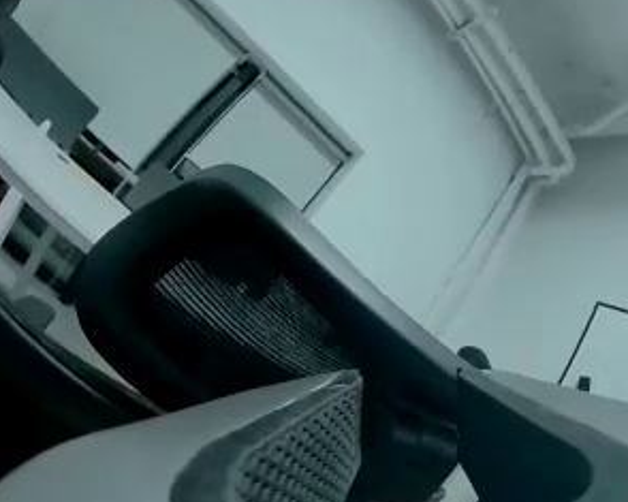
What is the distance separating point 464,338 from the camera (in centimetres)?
200.0

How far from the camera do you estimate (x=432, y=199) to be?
6.305 feet

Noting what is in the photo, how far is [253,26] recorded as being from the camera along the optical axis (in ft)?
4.770

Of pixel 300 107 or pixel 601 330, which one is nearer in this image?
pixel 601 330

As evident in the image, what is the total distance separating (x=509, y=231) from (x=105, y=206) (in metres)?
2.472

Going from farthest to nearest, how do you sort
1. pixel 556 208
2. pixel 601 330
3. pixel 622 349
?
pixel 556 208
pixel 601 330
pixel 622 349

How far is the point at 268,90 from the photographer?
1.702 metres

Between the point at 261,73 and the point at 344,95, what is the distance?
474 millimetres

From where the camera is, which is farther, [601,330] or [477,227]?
[477,227]

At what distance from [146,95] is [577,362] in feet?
7.835

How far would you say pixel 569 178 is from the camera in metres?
1.973

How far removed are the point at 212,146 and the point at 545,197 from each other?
7.767ft

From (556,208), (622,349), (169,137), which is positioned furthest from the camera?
(556,208)

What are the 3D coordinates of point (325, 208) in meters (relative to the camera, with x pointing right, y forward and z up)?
(0.058, 1.727, 0.225)

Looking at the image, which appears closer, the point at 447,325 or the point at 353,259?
the point at 353,259

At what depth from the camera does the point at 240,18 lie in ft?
4.682

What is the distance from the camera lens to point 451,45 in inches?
69.96

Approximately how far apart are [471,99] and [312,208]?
52.31 inches

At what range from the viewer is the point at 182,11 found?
1462mm

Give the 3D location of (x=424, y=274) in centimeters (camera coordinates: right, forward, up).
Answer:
(69.3, 199.6, -16.1)

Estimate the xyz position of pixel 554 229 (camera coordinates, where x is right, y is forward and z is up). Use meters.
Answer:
(1.674, 1.870, 0.120)

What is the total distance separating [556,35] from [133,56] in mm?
2728

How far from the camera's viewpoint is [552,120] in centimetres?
161.0
